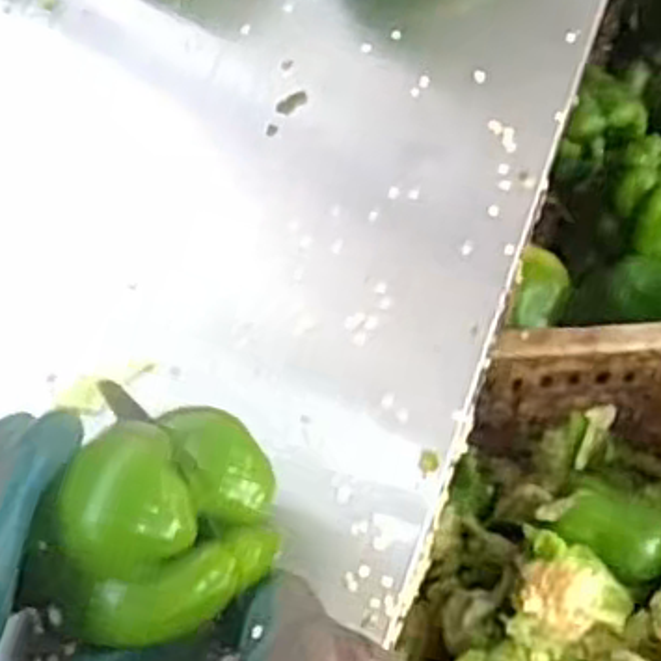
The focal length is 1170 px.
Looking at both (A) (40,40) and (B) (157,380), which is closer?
(B) (157,380)

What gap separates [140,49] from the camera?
0.585 metres

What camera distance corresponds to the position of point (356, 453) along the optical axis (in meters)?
0.492

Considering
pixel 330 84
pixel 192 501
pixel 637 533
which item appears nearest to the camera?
pixel 192 501

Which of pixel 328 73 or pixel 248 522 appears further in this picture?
pixel 328 73

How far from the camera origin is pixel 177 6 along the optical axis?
59.4 cm

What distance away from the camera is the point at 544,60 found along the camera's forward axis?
0.566 metres

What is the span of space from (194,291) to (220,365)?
0.127ft

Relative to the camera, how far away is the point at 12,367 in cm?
51.6

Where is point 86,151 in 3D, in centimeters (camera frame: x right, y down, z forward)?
(-11.9, -8.7, 56.3)

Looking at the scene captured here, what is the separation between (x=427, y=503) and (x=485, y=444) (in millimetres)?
269

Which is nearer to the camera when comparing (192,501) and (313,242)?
(192,501)

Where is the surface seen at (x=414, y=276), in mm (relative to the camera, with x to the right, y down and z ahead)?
(38, -24, 523)

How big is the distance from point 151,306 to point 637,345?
268 millimetres

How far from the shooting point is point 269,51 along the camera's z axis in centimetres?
57.6

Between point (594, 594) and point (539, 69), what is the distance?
0.883ft

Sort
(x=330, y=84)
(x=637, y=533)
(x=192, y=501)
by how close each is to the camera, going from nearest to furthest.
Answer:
(x=192, y=501), (x=330, y=84), (x=637, y=533)

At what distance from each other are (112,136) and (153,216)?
52 mm

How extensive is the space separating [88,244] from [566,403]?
12.12 inches

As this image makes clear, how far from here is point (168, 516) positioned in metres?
0.400

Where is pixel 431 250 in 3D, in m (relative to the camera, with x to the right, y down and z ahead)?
(0.046, -0.036, 0.527)

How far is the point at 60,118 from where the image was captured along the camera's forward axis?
572mm

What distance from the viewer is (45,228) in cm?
54.6
